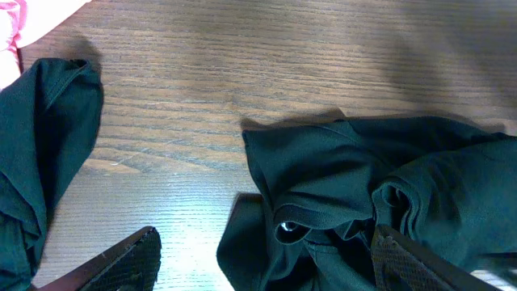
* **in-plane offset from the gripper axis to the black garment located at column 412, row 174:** right: 142 mm; down: 58 mm
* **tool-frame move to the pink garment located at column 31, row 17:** left: 206 mm; up: 73 mm; forward: 189 mm
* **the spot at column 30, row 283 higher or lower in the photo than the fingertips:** lower
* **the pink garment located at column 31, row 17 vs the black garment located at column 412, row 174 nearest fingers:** black garment
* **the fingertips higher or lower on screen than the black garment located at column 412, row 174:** lower
